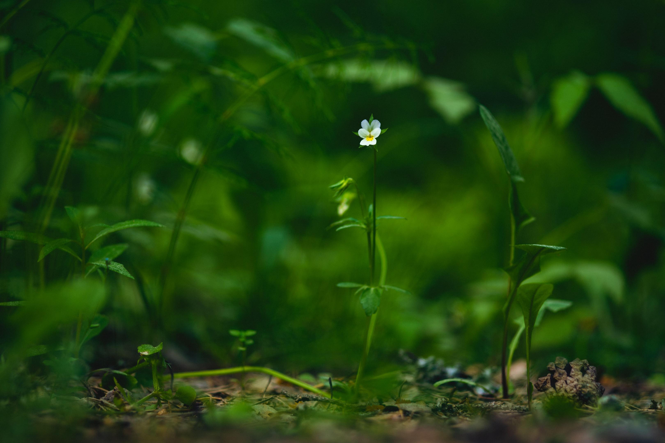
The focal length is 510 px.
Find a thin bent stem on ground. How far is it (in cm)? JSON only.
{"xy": [252, 370], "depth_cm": 29.0}
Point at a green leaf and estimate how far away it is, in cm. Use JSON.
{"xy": [501, 145], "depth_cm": 25.9}
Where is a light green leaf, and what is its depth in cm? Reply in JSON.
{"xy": [374, 73], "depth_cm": 44.1}
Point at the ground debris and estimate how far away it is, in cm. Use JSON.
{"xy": [572, 380], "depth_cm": 25.2}
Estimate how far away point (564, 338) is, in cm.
42.6
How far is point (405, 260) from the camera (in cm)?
50.8
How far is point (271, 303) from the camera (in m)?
0.436
